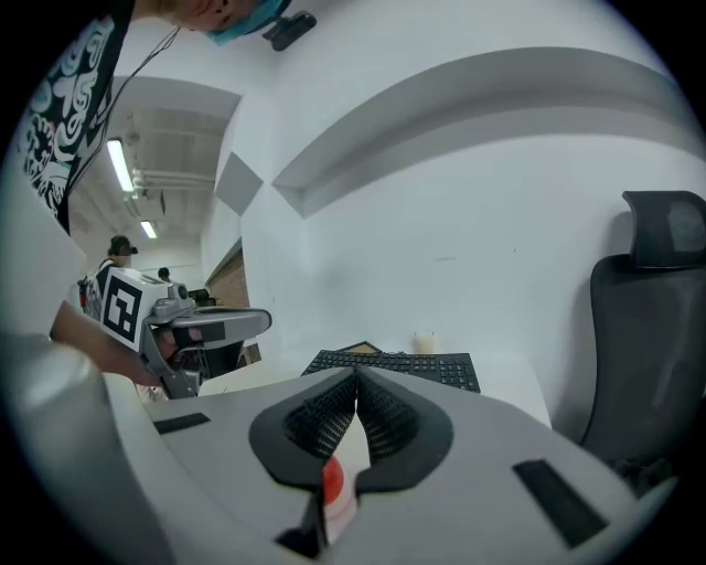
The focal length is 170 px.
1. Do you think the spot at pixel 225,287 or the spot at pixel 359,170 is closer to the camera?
The spot at pixel 359,170 sits closer.
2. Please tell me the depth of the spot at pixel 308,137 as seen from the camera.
The depth is 45.8cm.
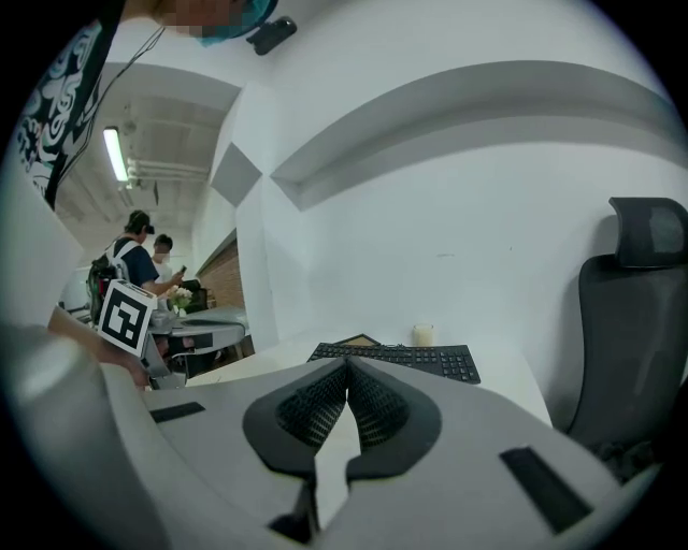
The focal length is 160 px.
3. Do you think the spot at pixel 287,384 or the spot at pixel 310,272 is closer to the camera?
The spot at pixel 287,384 sits closer.
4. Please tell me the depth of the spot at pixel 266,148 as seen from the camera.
The depth is 60.7cm.
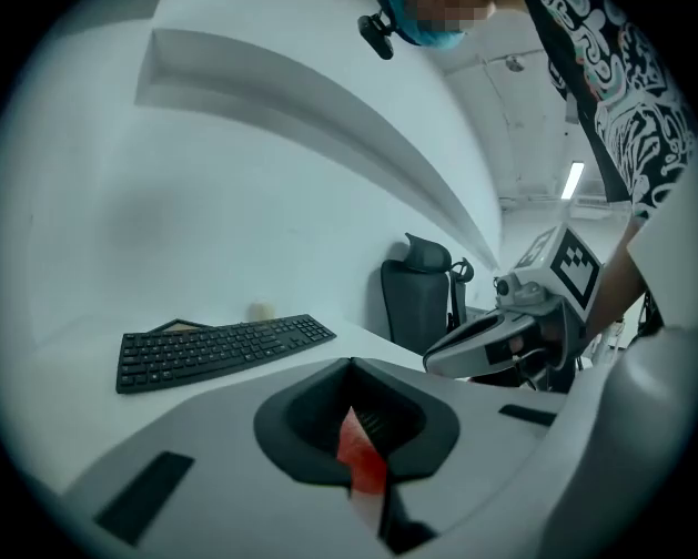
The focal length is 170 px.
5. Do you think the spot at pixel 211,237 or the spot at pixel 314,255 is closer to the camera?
The spot at pixel 211,237 sits closer.
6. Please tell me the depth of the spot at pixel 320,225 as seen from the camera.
The depth is 53.7cm.
